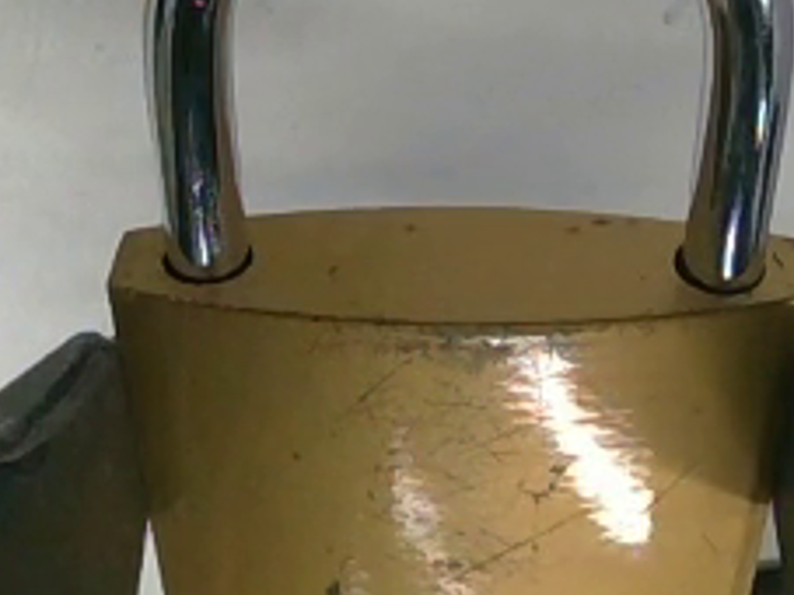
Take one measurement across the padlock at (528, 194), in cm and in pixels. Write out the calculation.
True span ≈ 5.8 cm
Edge pixels: (166, 194), (771, 194)
Span in pixels = 771 − 166 = 605 px
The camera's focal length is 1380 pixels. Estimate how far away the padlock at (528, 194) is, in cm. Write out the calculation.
Distance from the camera = focal length × true span / span in pixels = 1380 × 5.8 / 605 = 13.2 cm
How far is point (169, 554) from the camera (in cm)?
14.8
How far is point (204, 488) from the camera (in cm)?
14.3
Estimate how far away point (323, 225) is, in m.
0.146
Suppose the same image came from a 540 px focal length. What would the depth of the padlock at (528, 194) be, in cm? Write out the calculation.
Distance from the camera = focal length × true span / span in pixels = 540 × 5.8 / 605 = 5.2 cm
